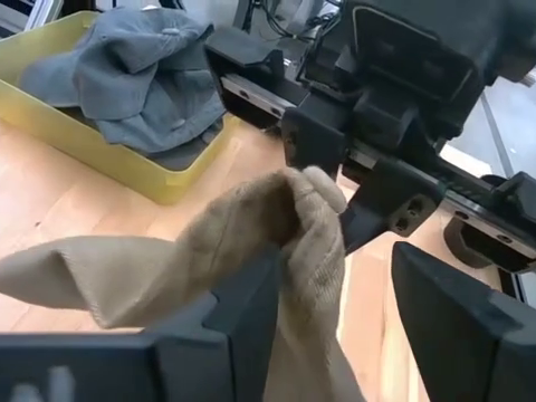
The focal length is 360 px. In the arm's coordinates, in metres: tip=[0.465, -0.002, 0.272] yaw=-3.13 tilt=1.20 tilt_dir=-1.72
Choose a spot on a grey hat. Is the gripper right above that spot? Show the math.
Grey hat: at (133, 76)
Spot straight below the gripper: (329, 260)
Offset right in the picture ≈ -0.125 m
Offset up in the picture ≈ 0.257 m
Picture right, in the arm's axes = (cos(yaw), sin(yaw)) = (cos(-3.13), sin(-3.13)) = (-1.000, -0.012)
Picture up, in the arm's axes = (-sin(yaw), cos(yaw)) = (0.012, -1.000)
Move = offset right * picture right + offset up * picture up = -0.125 * (-1.000, -0.012) + 0.257 * (0.012, -1.000) = (0.128, -0.256) m
Goal = tip + move = (0.465, -0.002) + (0.128, -0.256) = (0.593, -0.258) m
Length of the move = sqrt(0.128^2 + (-0.256)^2) = 0.286 m
Lined up (within 0.02 m)? 0.286 >= 0.02, so no
